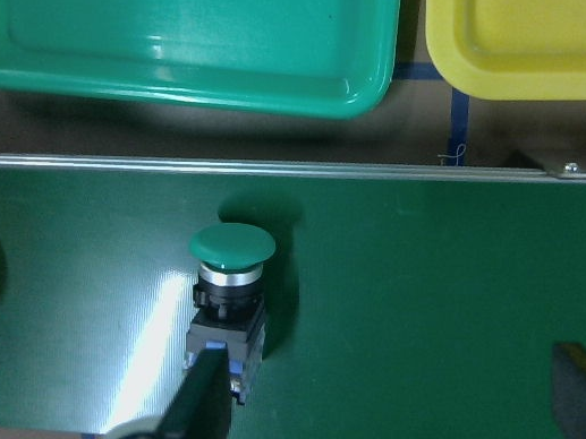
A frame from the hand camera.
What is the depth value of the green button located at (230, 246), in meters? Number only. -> 0.237
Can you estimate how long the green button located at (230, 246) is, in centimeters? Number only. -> 3.8
